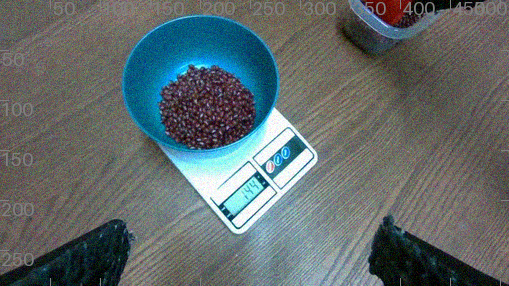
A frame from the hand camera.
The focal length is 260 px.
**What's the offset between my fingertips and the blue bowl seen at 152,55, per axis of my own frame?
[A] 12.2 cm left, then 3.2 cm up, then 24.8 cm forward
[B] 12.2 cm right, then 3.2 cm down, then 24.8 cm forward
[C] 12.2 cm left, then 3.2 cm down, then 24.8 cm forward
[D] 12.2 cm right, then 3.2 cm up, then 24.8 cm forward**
[A]

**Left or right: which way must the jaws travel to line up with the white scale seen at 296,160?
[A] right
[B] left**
[A]

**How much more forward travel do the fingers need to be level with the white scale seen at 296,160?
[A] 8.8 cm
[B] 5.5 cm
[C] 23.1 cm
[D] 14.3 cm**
[C]

